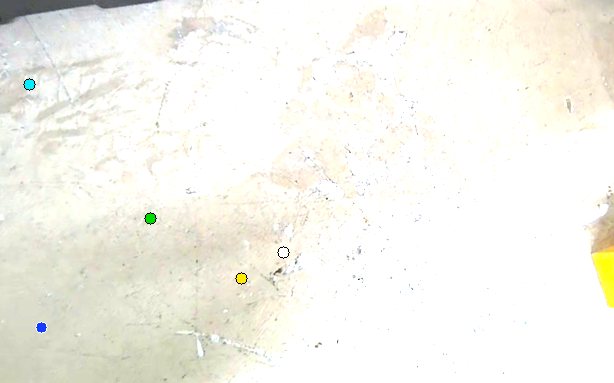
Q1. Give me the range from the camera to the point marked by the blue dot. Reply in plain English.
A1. Maybe 8 in.

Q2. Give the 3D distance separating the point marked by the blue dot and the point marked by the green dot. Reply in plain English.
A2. About 2 in.

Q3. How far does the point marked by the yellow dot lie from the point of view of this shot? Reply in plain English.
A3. Roughly 8 in from the viewpoint.

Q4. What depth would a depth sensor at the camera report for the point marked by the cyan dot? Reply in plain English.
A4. About 9 in.

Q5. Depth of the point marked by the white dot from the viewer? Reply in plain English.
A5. Around 8 in.

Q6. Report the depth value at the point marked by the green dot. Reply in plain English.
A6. 8 in.

